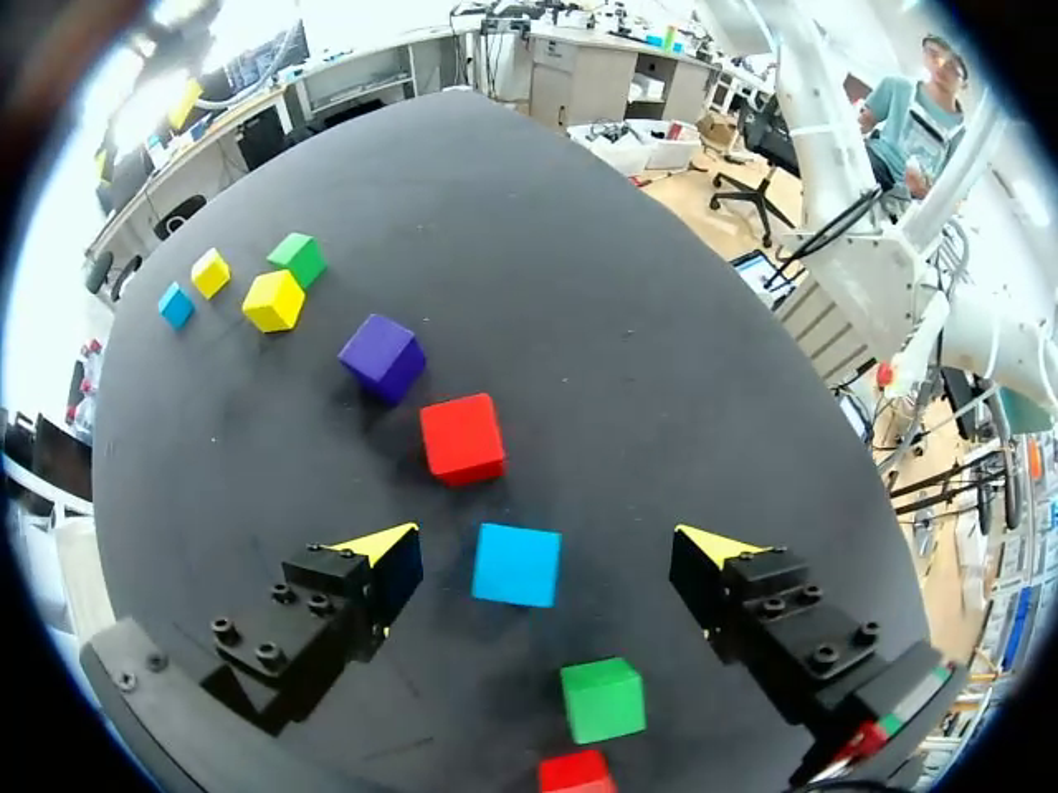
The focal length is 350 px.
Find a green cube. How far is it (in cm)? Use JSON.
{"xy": [295, 255], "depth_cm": 17.8}
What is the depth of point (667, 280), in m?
0.225
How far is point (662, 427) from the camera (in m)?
0.181
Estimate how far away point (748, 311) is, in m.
0.222
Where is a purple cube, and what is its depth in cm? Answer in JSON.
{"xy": [384, 356], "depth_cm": 15.3}
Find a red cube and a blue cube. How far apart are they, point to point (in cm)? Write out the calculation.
Red cube: at (460, 428), depth: about 14.2 cm
Blue cube: at (516, 565), depth: about 12.3 cm
Gap in the image plane: about 5.7 cm
Depth gap = 14.2 - 12.3 = 1.9 cm
Total distance = sqrt(gap in the image plane^2 + depth gap^2) = sqrt(5.7^2 + 1.9^2) = 6.0 cm
